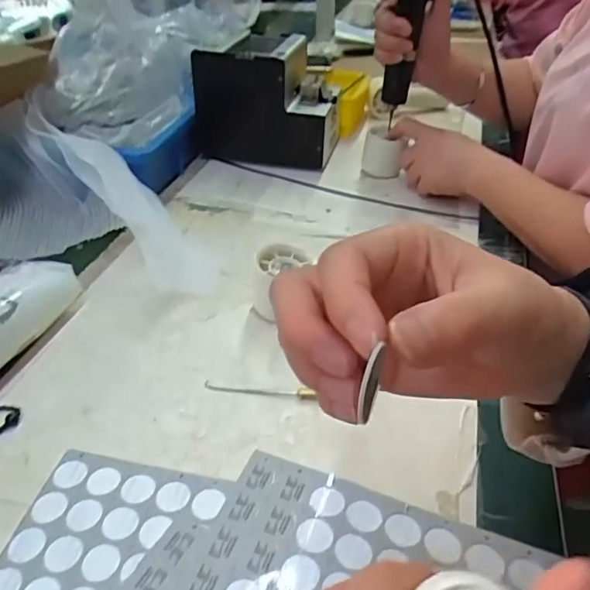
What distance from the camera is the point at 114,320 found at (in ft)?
1.577

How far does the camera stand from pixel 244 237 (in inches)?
23.10

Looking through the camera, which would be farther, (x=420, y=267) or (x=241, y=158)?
(x=241, y=158)

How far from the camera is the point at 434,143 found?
25.27 inches

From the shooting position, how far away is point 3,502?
344 millimetres

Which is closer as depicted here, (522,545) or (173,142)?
(522,545)

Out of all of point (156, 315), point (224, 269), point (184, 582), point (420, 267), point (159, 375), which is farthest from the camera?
point (224, 269)

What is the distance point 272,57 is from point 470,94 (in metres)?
0.293

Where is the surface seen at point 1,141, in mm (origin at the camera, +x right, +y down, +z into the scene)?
(-358, -187, 644)

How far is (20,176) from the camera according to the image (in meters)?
0.661

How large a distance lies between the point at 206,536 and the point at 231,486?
0.037 meters

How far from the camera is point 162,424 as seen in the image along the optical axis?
0.394 m

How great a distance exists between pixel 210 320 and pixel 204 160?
32.3cm

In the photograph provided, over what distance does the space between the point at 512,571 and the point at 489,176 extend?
43.1 cm

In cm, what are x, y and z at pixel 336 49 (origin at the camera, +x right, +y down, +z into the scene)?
(9.8, -58.2, 124.9)

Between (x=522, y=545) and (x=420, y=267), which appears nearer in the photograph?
(x=420, y=267)

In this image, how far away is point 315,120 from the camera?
2.256 feet

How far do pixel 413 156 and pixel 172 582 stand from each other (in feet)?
1.813

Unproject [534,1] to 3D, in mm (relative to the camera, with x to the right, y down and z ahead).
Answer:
(723, -887, 1592)

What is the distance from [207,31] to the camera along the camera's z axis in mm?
655

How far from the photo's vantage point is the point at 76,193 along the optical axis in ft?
2.120

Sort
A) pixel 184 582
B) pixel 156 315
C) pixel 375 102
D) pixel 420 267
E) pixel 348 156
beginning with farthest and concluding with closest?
pixel 375 102 → pixel 348 156 → pixel 156 315 → pixel 184 582 → pixel 420 267

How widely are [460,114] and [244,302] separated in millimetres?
558
